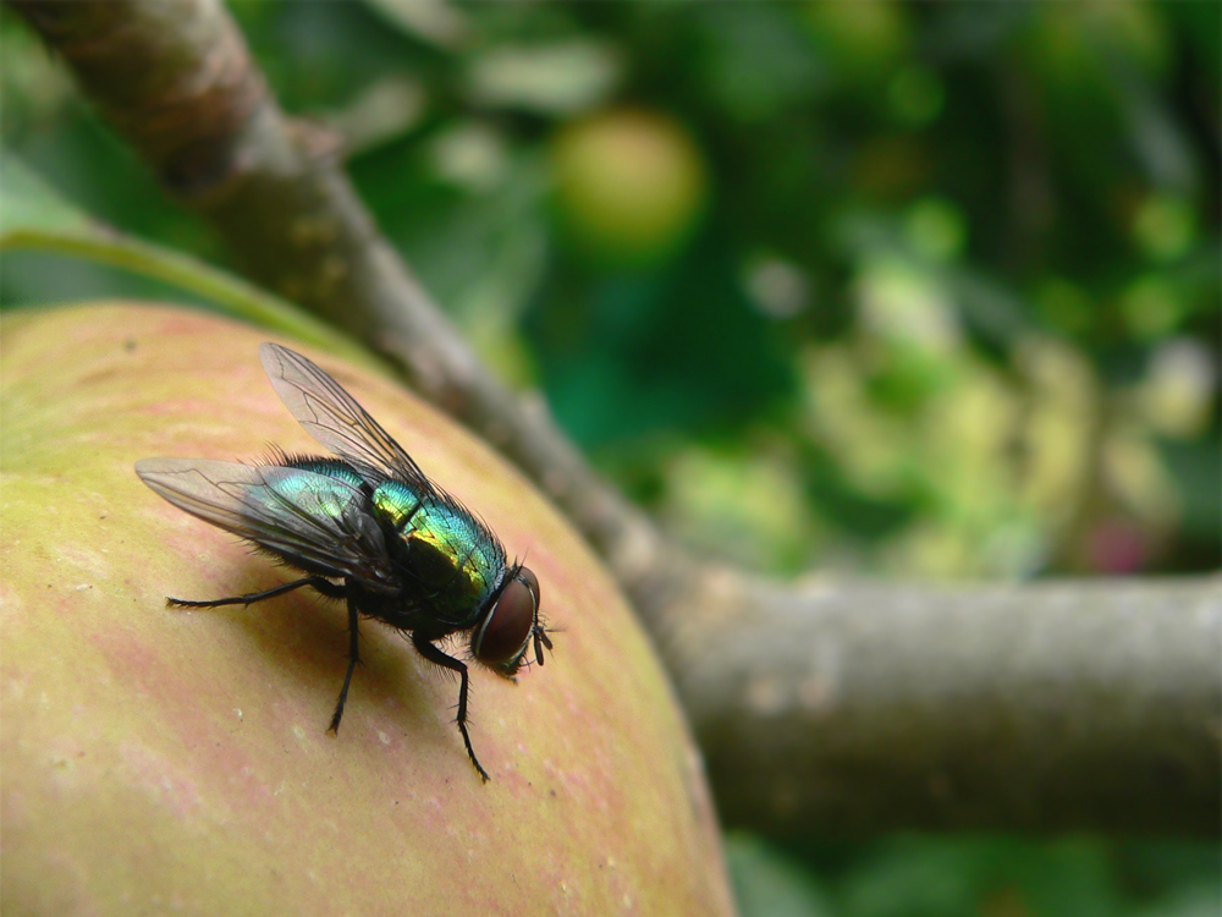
How far off is the fly from whoever took this picture? Answer: Around 44 mm.
What does the fly measure lengthwise? Answer: Around 11 mm, longest side.
